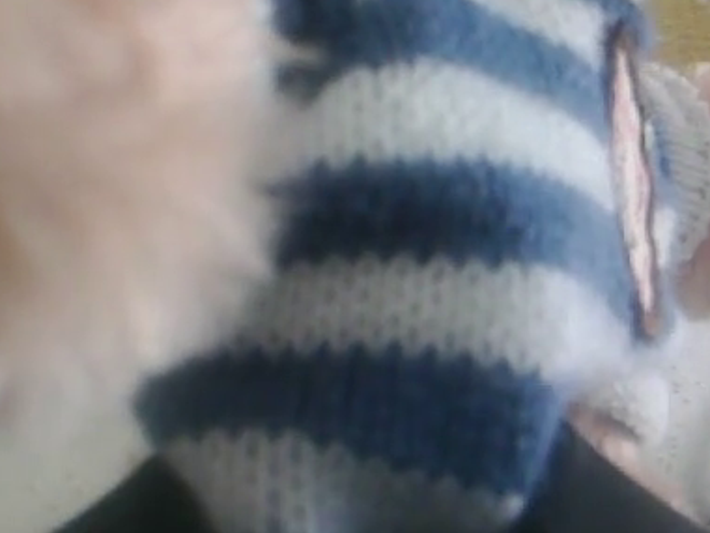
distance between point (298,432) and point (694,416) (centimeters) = 35.6
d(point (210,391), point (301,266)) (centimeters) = 1.4
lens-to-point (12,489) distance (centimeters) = 25.7
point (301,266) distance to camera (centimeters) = 8.3
